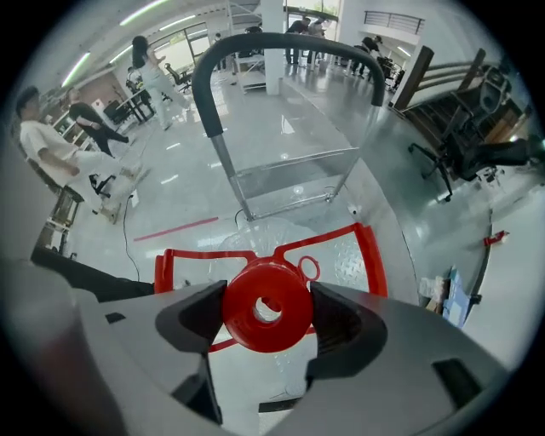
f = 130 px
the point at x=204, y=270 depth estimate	29.9 in
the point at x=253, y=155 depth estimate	43.2 in
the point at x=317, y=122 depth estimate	42.8 in
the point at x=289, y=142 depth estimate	45.6 in
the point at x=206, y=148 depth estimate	45.7 in
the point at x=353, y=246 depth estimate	23.7 in
